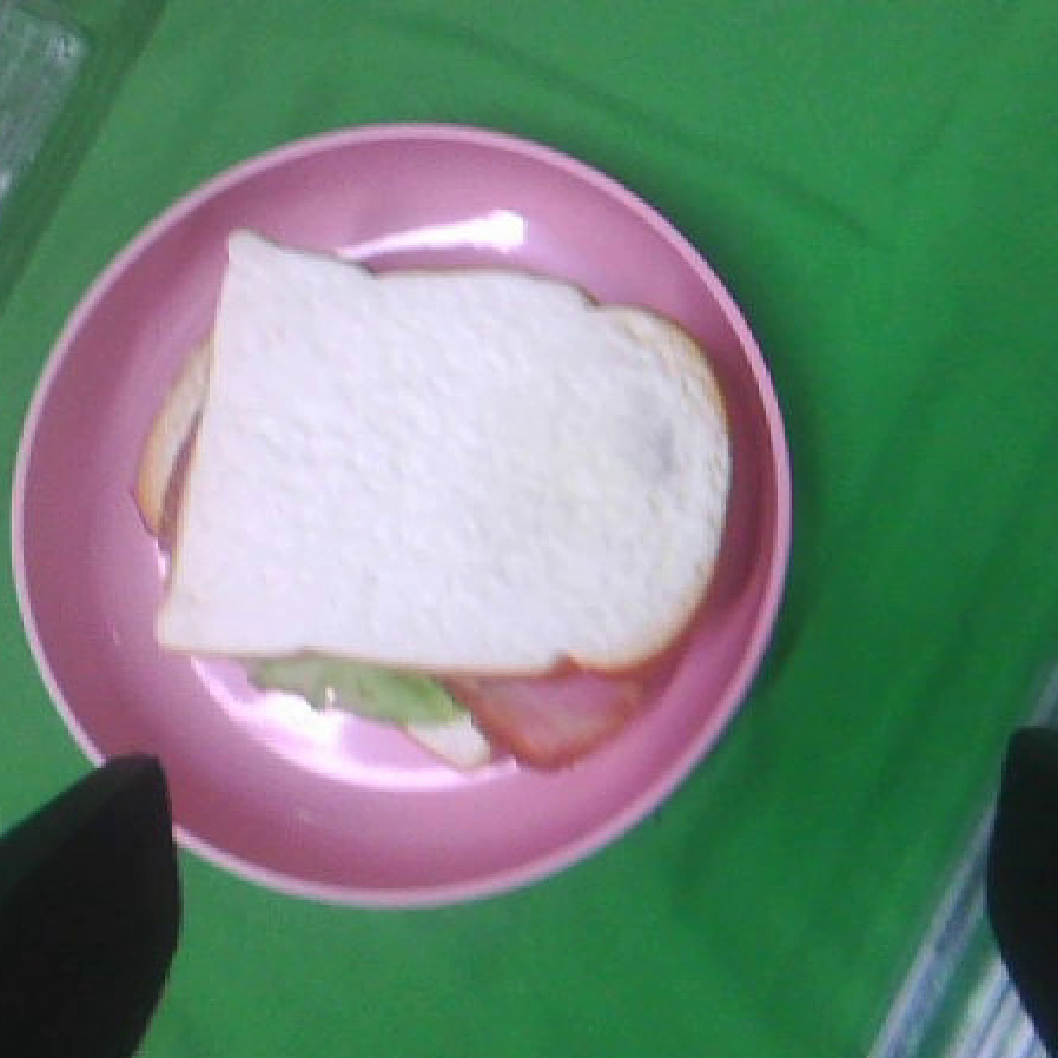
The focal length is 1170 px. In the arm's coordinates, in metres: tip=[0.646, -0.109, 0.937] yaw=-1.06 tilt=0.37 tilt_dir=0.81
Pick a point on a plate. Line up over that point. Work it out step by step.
Plate: at (314, 802)
Spot straight below the gripper: (632, 648)
Offset right in the image ≈ -0.087 m
Offset up in the image ≈ -0.045 m
Image right, in the arm's axes = (cos(yaw), sin(yaw)) = (cos(-1.06), sin(-1.06)) = (0.489, -0.872)
Image up, in the arm's axes = (-sin(yaw), cos(yaw)) = (0.872, 0.489)
Move = offset right × image right + offset up × image up = -0.087 × (0.489, -0.872) + (-0.045) × (0.872, 0.489) = (-0.082, 0.054) m
Goal = tip + move = (0.646, -0.109) + (-0.082, 0.054) = (0.564, -0.055) m
Distance to move = √((-0.082)² + 0.054²) = 0.098 m
Already lined up (within 0.02 m)? 0.098 ≥ 0.02, so no
